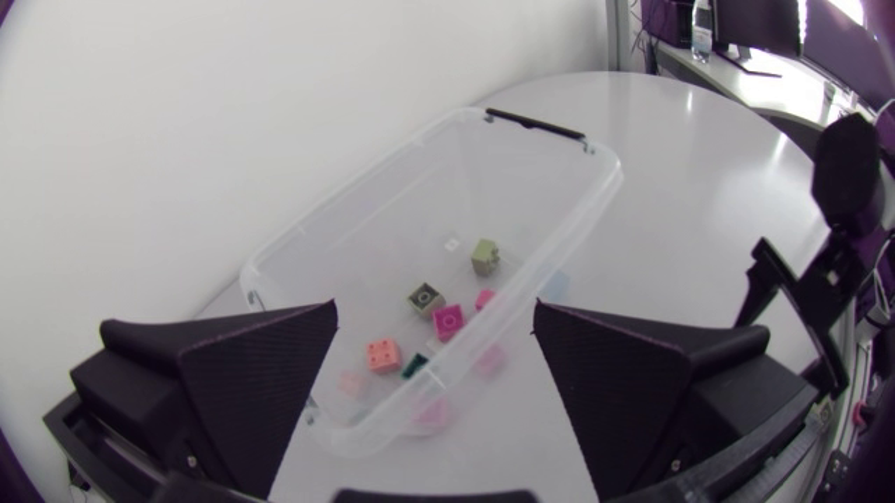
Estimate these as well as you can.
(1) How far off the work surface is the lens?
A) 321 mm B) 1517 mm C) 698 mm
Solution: A
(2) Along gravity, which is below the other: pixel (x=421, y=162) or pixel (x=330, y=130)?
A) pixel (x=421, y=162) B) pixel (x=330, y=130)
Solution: B
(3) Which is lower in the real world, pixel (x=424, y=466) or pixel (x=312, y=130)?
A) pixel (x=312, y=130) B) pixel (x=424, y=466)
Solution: B
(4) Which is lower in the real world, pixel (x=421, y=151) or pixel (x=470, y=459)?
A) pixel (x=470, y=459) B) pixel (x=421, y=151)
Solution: A
